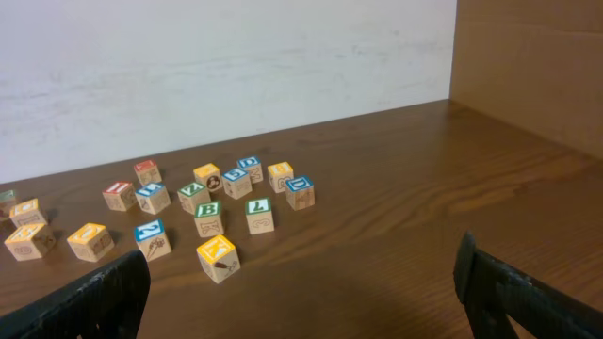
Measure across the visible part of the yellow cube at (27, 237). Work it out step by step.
Physical size ≈ 4.4 cm
Endpoints: (18, 228), (44, 254)
Size in pixels = sqrt((44 - 18)^2 + (254 - 228)^2) = 37 px
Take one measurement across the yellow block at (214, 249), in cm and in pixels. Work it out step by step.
Physical size ≈ 2.9 cm
Endpoints: (203, 257), (228, 240)
Size in pixels = sqrt((228 - 203)^2 + (257 - 240)^2) = 30 px
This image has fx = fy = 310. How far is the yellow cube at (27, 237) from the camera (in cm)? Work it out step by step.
Depth = focal length * physical size / size in pixels = 310 * 4.4 / 37 = 36.9 cm
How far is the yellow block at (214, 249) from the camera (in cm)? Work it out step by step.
Depth = focal length * physical size / size in pixels = 310 * 2.9 / 30 = 30.0 cm
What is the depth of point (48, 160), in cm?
53.7
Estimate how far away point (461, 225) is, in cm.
35.2
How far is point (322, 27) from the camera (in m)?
0.58
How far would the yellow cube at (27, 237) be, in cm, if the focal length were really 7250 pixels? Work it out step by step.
Depth = focal length * physical size / size in pixels = 7250 * 4.4 / 37 = 862.2 cm
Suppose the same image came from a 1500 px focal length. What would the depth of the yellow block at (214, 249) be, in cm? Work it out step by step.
Depth = focal length * physical size / size in pixels = 1500 * 2.9 / 30 = 145.0 cm
